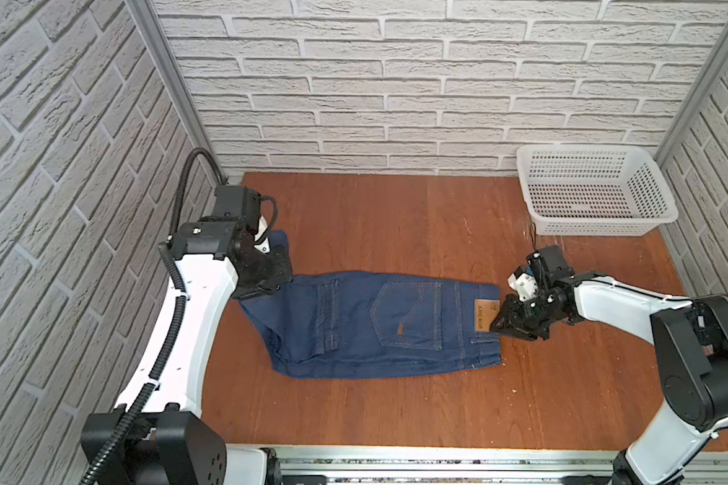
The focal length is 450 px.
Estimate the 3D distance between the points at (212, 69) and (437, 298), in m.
0.72
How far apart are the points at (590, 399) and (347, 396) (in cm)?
47.3
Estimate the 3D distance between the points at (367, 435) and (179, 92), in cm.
84.8
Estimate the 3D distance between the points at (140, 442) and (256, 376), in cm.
45.1
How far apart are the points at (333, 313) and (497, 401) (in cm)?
38.2
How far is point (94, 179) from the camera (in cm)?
77.3
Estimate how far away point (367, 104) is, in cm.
110.5
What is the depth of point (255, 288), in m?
0.70
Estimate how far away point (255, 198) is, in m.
0.65
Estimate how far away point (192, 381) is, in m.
0.44
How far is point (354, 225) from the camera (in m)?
1.15
